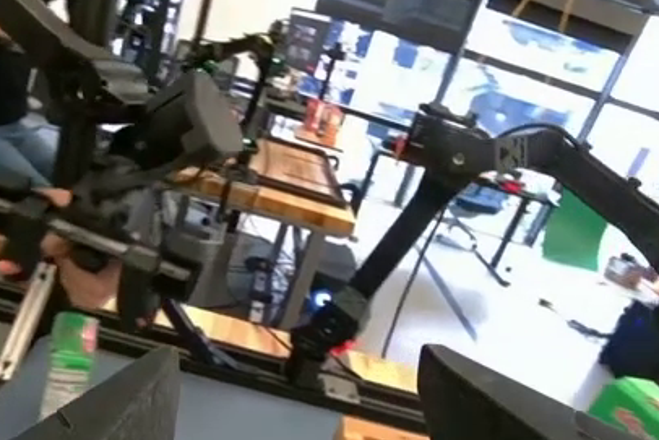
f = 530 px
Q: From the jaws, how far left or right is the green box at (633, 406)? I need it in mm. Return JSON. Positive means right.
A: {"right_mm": 250}
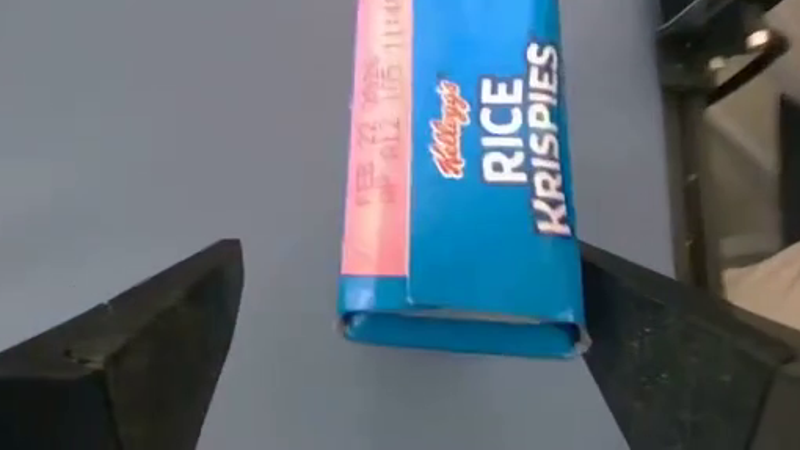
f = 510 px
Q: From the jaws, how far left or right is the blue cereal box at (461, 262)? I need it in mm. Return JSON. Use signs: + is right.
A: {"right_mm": 5}
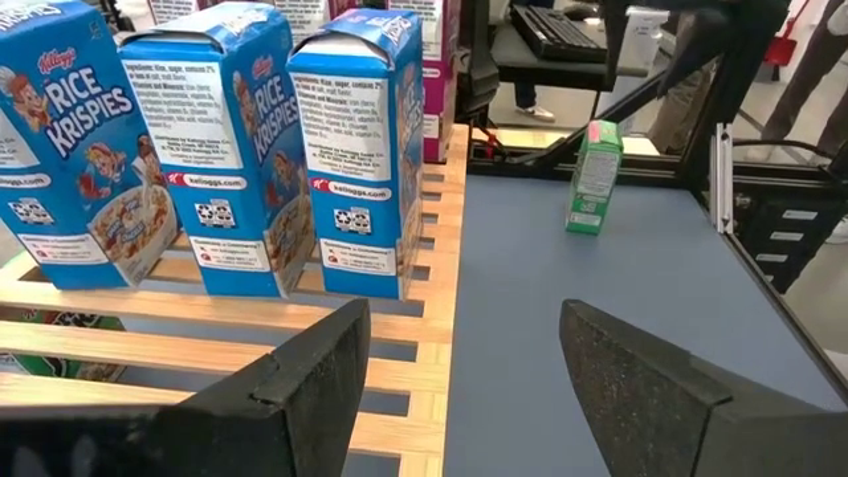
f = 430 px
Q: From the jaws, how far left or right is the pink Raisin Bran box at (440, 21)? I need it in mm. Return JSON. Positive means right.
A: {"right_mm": -3}
